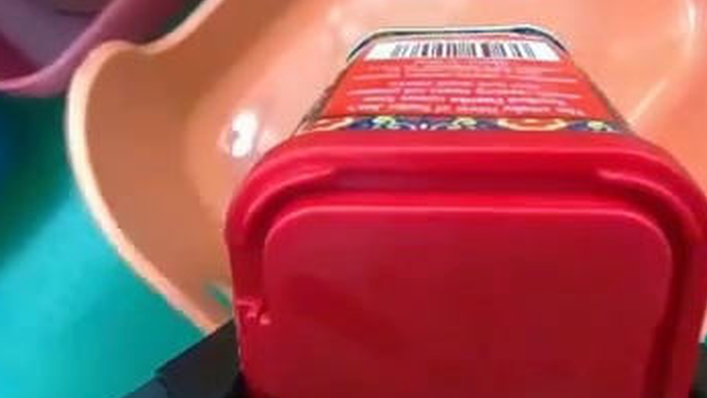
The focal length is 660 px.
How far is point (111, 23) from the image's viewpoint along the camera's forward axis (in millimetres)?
140

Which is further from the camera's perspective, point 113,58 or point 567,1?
point 567,1

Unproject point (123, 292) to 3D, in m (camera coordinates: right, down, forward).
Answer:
(-0.072, 0.029, 0.208)

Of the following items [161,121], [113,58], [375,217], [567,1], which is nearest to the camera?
[375,217]

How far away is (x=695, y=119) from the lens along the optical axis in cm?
21.8

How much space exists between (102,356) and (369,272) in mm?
171

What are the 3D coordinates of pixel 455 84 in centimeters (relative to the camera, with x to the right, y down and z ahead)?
(1.3, -1.4, 8.2)

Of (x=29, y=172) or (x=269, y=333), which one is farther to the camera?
(x=29, y=172)

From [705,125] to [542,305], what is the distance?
0.183 m

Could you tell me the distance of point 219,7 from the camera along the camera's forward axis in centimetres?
16.8

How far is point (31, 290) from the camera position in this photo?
0.666 ft

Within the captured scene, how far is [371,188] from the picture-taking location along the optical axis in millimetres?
61

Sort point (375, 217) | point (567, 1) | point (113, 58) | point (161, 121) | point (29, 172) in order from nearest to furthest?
point (375, 217) < point (113, 58) < point (161, 121) < point (29, 172) < point (567, 1)

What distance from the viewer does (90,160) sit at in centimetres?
13.2

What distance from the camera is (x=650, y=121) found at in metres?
0.230

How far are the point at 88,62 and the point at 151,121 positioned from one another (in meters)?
0.040

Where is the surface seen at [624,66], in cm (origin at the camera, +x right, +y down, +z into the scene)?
(9.7, -4.7, 23.4)

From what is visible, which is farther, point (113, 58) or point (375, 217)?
point (113, 58)

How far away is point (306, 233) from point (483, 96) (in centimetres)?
2.9

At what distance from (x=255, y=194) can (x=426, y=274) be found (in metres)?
0.018

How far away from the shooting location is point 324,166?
6.1 cm

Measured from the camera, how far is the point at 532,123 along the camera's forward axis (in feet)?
0.214
